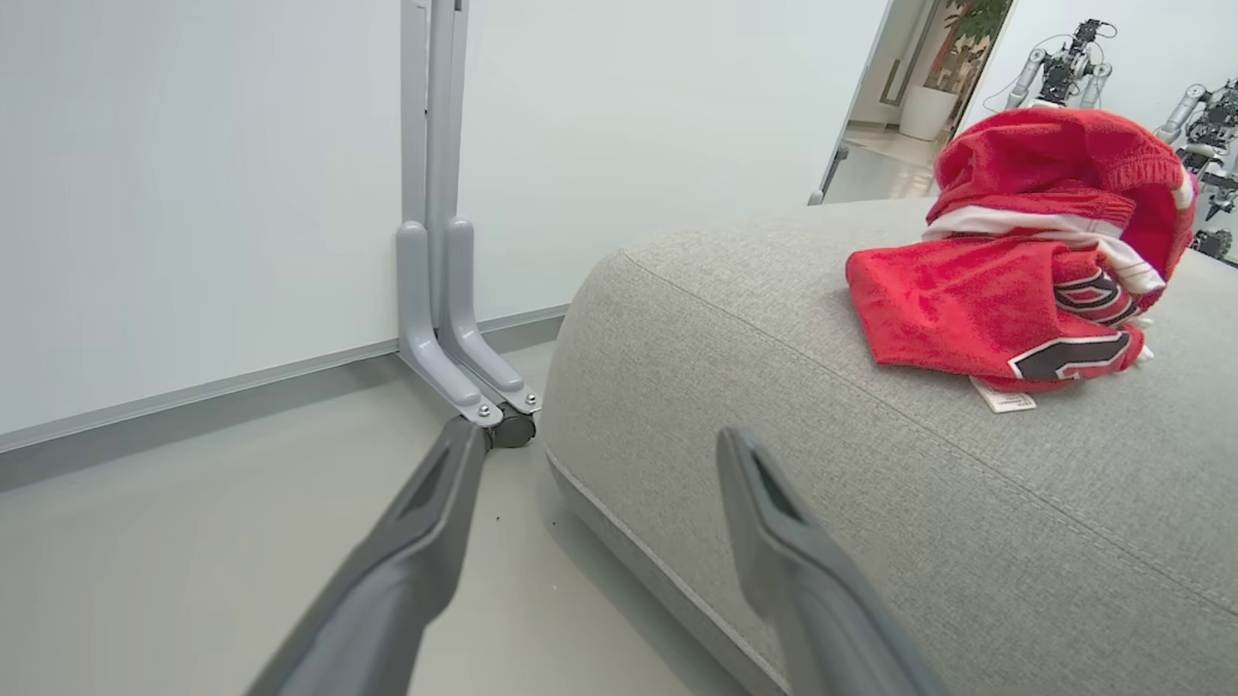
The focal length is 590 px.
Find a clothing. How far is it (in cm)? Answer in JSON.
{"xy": [1014, 276], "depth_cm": 32.7}
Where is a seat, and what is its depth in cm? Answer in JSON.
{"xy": [1014, 575], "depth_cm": 29.7}
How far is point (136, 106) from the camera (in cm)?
47.9
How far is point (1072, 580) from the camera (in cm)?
28.4
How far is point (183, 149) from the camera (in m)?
0.52
